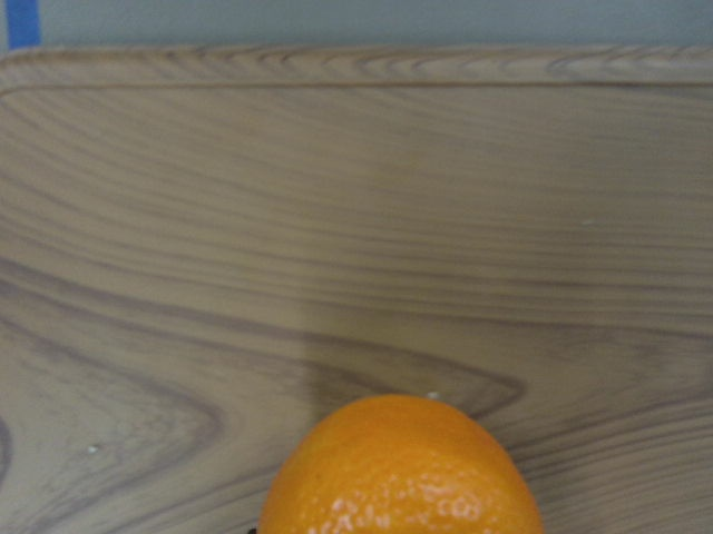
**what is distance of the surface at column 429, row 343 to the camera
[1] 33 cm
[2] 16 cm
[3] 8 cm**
[2]

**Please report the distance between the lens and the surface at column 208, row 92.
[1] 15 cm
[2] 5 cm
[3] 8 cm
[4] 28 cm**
[1]

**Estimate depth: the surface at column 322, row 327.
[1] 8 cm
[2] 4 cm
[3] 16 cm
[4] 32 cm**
[3]

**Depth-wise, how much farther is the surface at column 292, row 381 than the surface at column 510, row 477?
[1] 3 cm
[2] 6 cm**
[1]

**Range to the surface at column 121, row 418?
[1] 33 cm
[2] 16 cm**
[2]

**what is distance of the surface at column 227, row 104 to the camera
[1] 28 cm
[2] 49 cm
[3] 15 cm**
[3]

